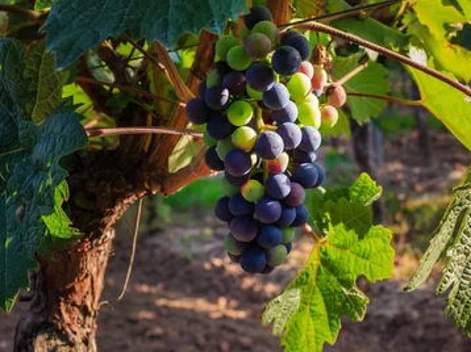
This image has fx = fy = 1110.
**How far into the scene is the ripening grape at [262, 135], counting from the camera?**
Somewhere near 666 mm.

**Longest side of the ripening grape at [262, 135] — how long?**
Probably 162 mm.

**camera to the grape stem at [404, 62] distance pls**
Its depth is about 714 mm.

